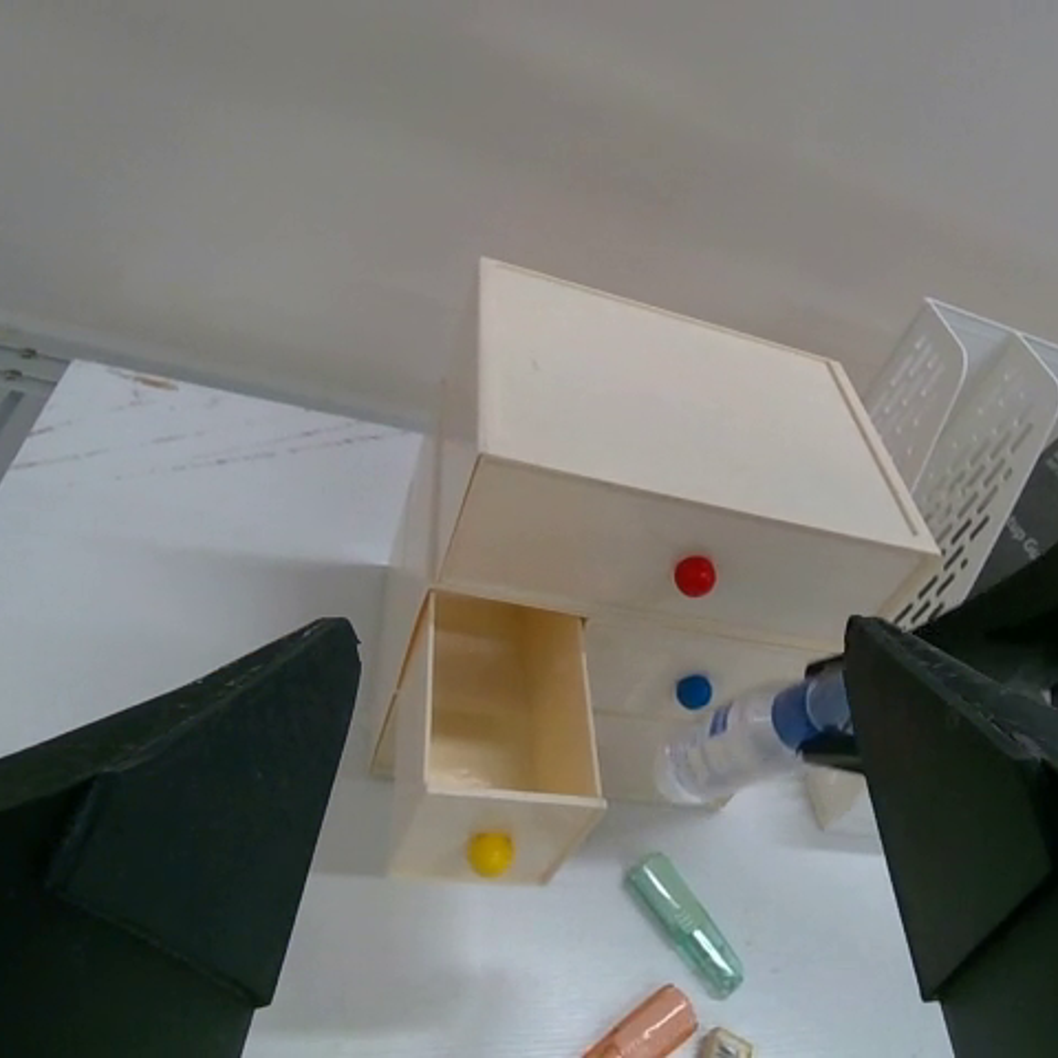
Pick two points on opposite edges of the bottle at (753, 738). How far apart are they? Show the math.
True size ~ 2.9 cm
Opposite edges: (738, 699), (768, 777)
Apparent size = sqrt((768 - 738)**2 + (777 - 699)**2) = 84 px
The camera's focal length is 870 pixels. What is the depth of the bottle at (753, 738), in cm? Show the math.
Distance from the camera = focal length * true size / apparent size = 870 * 2.9 / 84 = 30.0 cm
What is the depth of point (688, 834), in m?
0.54
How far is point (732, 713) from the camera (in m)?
0.31
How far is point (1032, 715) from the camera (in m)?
0.10
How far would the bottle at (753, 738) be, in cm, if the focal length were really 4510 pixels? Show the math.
Distance from the camera = focal length * true size / apparent size = 4510 * 2.9 / 84 = 155.7 cm
